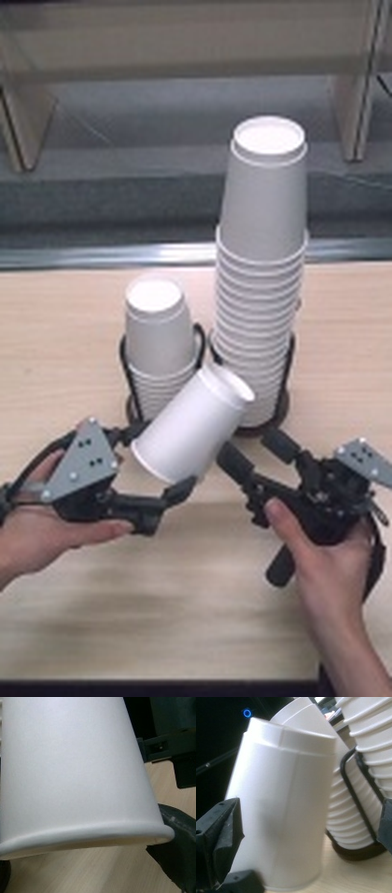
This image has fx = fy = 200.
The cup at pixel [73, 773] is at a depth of 59 millimetres.
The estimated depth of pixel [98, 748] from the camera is 64 millimetres.
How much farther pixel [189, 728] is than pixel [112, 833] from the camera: 48 millimetres.
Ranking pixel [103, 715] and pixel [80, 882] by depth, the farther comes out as pixel [80, 882].
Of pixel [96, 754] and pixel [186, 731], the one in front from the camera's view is pixel [96, 754].
